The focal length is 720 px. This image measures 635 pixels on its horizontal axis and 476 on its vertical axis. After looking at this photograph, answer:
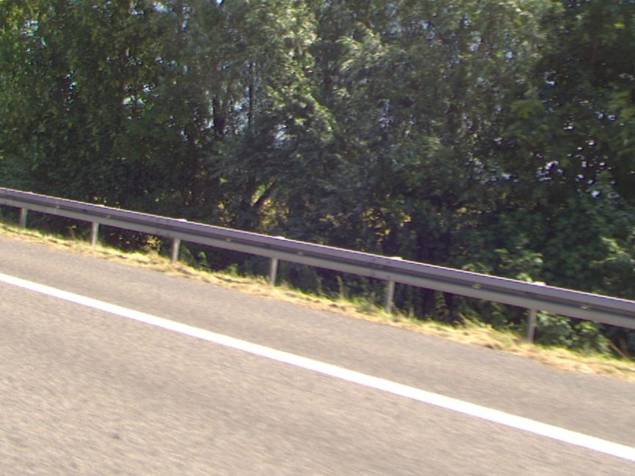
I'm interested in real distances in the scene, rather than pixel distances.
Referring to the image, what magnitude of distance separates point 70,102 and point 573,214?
12146 millimetres

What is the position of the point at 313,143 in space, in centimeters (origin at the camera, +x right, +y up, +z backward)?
(-8, 186, -1458)

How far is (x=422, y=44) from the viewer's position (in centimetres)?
1387

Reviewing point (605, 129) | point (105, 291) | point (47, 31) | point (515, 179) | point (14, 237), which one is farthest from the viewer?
point (47, 31)

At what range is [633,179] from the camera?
12.3 m

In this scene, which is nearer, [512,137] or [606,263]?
[606,263]

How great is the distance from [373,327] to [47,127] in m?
11.9

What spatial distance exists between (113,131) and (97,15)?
2747mm

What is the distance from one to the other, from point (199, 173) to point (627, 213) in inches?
383

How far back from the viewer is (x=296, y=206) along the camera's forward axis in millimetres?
15069

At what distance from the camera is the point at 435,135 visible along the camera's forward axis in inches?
514

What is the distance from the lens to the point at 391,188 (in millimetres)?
13617

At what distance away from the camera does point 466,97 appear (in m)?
13.4

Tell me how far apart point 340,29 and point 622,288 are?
23.8 ft

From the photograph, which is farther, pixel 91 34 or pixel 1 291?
pixel 91 34

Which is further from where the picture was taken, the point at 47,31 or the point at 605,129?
the point at 47,31

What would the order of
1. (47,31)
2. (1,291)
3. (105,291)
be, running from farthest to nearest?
(47,31)
(105,291)
(1,291)

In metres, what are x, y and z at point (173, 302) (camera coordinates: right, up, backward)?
(-1.74, -0.75, -8.76)

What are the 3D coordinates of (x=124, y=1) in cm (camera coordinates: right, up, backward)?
(-459, 539, -1679)

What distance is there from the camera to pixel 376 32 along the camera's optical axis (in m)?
14.6

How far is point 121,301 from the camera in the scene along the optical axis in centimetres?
835

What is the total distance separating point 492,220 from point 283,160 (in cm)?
436

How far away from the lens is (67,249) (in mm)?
12360
